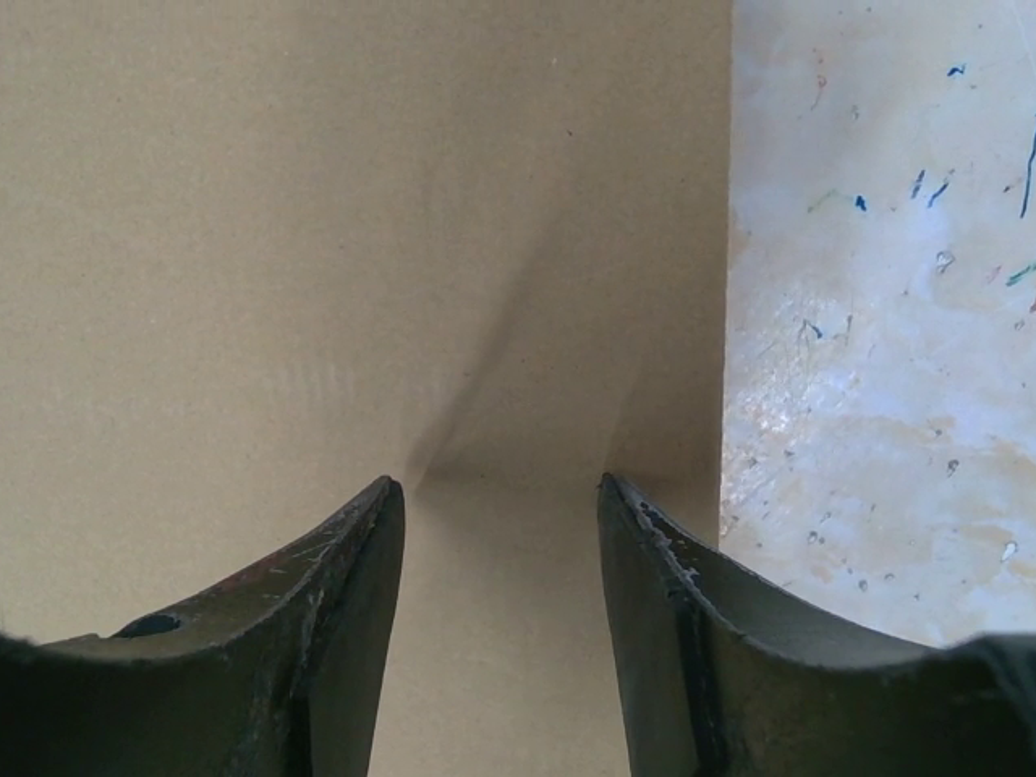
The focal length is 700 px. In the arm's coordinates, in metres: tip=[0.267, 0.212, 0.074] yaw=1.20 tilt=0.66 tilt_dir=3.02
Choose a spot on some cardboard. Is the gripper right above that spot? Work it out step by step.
Cardboard: at (284, 250)
Where the gripper would land: (520, 458)
Gap right in the image ≈ -0.055 m
Gap up in the image ≈ 0.050 m
Image right, in the arm's axes = (cos(yaw), sin(yaw)) = (cos(1.20), sin(1.20)) = (0.362, 0.932)
Image up, in the arm's axes = (-sin(yaw), cos(yaw)) = (-0.932, 0.362)
Move = gap right × image right + gap up × image up = -0.055 × (0.362, 0.932) + 0.050 × (-0.932, 0.362) = (-0.067, -0.033) m
Target = tip + move = (0.267, 0.212) + (-0.067, -0.033) = (0.200, 0.179) m
Length of the move = √((-0.067)² + (-0.033)²) = 0.075 m
Lined up (within 0.02 m)? 0.075 ≥ 0.02, so no
